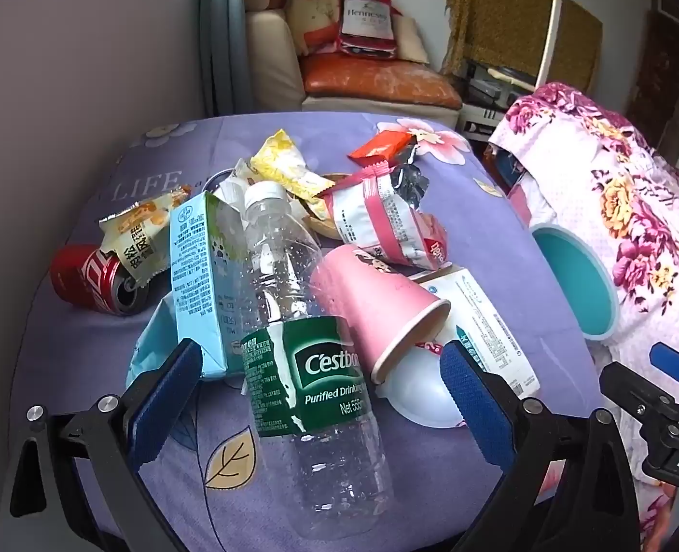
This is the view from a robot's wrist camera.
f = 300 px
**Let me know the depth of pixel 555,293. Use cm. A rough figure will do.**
27

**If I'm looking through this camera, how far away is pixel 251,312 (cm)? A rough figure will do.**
16

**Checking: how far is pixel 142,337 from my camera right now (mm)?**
149

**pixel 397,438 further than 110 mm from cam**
Yep.

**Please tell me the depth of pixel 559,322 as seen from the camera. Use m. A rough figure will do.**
0.25

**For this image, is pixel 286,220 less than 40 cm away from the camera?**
Yep.

